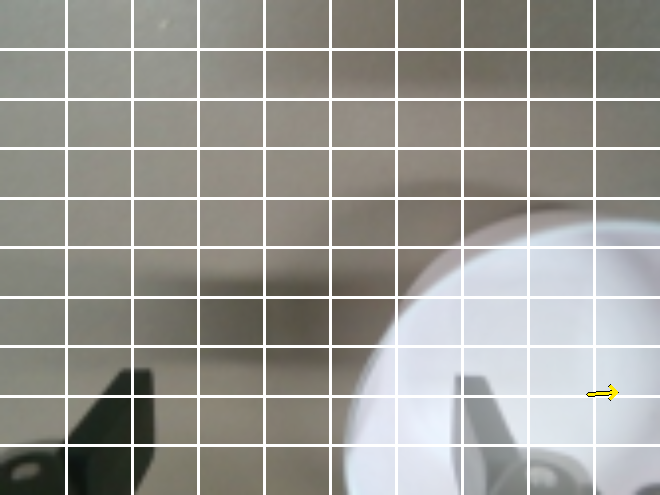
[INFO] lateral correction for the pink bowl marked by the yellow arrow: right
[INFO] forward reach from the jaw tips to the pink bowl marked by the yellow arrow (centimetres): 3.1
